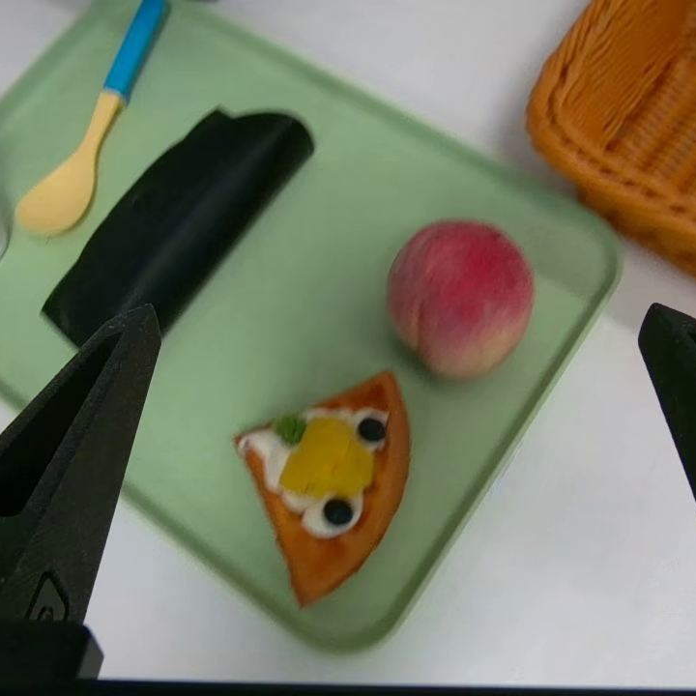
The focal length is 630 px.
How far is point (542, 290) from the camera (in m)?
0.342
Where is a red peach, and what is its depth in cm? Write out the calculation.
Pixel: (460, 296)
Edges: (408, 242), (514, 348)
Apparent size = √((514 − 408)² + (348 − 242)²) = 150 px
Actual size ≈ 7.0 cm
Distance from the camera = focal length × actual size ÷ apparent size = 630 × 7.0 ÷ 150 = 29.4 cm
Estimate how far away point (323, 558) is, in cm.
27.6
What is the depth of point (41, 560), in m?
0.072
